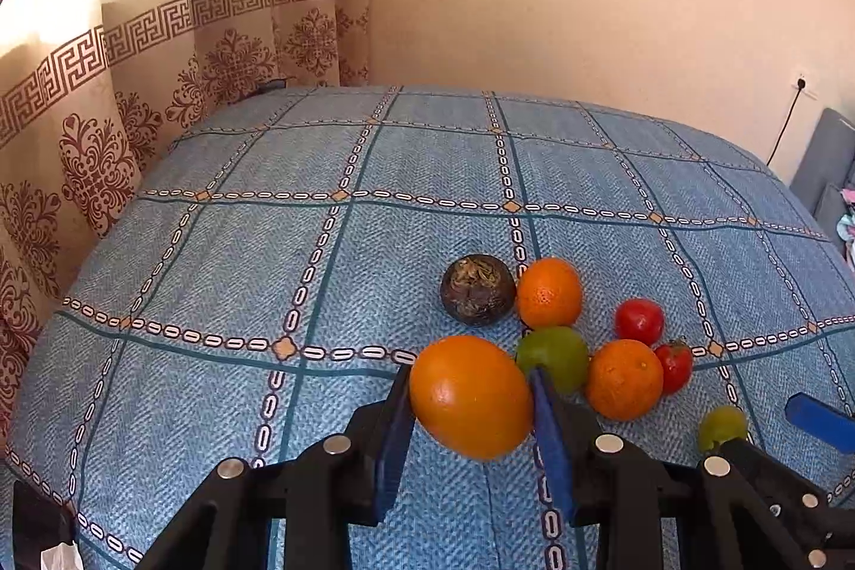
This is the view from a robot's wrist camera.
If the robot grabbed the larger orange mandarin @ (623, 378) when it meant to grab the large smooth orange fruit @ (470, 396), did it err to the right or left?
right

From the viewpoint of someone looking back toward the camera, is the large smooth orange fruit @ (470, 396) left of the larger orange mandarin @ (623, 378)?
no

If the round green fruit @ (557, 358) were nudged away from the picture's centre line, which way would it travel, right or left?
right

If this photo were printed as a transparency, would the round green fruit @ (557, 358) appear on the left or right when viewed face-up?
right

